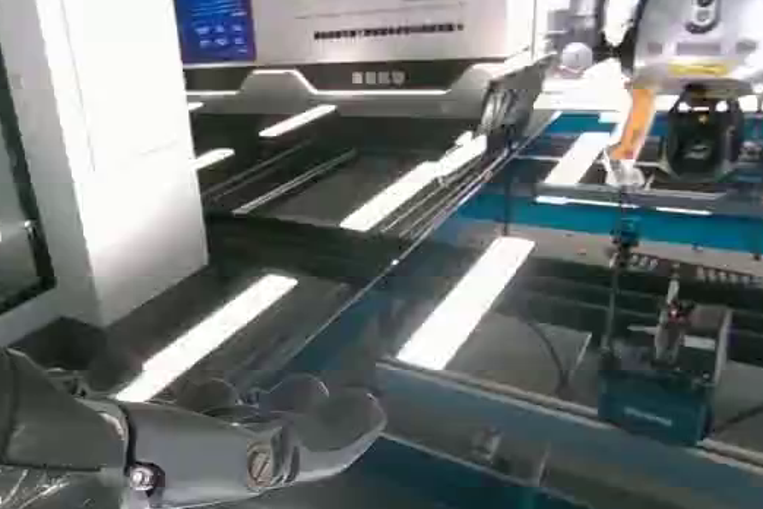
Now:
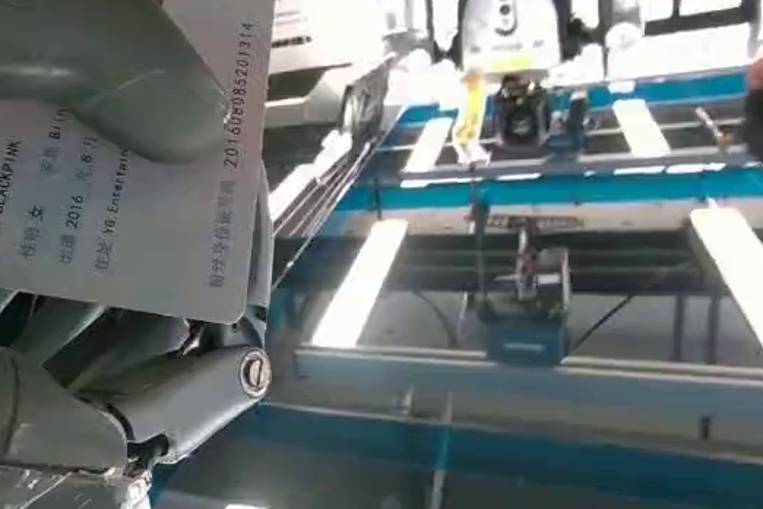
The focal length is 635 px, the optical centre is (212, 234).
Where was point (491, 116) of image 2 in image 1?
[659, 135]
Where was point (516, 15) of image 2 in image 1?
[720, 7]
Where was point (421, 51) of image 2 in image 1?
[582, 45]
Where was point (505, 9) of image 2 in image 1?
out of view
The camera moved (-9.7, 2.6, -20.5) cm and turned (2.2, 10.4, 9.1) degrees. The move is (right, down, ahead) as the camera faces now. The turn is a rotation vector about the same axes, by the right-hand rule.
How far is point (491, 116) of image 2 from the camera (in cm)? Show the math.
Match in image 1: (659, 135)
Lens distortion: small
With the camera's turn undone = (659, 135) rotated by (-2.2, -10.4, -9.1) degrees = (486, 115)
Shift in x = 486 - 491 = -5 px, too small to triangulate
Estimated depth ~ 216.3 cm
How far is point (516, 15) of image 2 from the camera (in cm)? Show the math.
Match in image 1: (720, 7)
Lens distortion: small
With the camera's turn undone = (720, 7) rotated by (-2.2, -10.4, -9.1) degrees = (515, -2)
Shift in y = -2 - 15 = -17 px
Pixels from centre = -2 - 234 = -236 px
Depth = (focal length * move down - pixels from centre * move ahead) / shift = (635 * 2.6 - (-236) * (-20.5)) / (-17) = (1651 - 4838) / (-17) = -3187 / (-17) = 187.5 cm
